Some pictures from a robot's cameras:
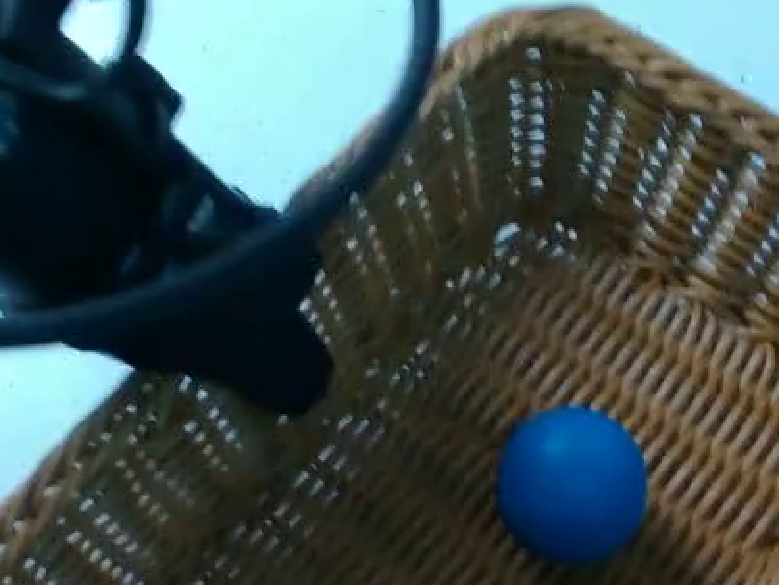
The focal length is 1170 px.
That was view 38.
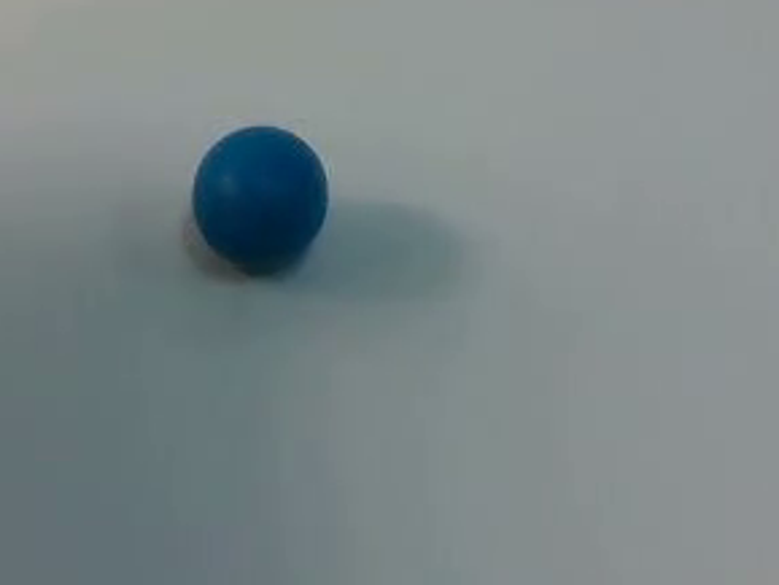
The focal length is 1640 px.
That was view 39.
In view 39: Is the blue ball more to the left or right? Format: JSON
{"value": "left"}
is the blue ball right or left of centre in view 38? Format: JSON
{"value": "right"}
